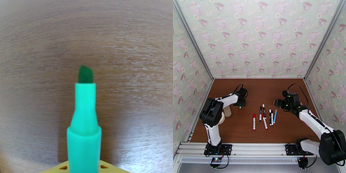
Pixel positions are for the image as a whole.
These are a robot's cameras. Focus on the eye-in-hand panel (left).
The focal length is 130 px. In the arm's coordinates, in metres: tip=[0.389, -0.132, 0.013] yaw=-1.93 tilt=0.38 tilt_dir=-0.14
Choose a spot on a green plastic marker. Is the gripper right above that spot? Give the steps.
Green plastic marker: at (84, 137)
Where the gripper would land: (88, 159)
Error right in the image ≈ 0.000 m
Error up in the image ≈ 0.039 m
Image right, in the arm's axes = (cos(yaw), sin(yaw)) = (cos(-1.93), sin(-1.93)) = (-0.352, -0.936)
Image up, in the arm's axes = (-sin(yaw), cos(yaw)) = (0.936, -0.352)
Move = error right × image right + error up × image up = 0.000 × (-0.352, -0.936) + 0.039 × (0.936, -0.352) = (0.037, -0.014) m
Target = tip + move = (0.389, -0.132) + (0.037, -0.014) = (0.426, -0.146) m
Length of the move = √(0.037² + (-0.014)²) = 0.040 m
Lined up (within 0.02 m)? 0.040 ≥ 0.02, so no
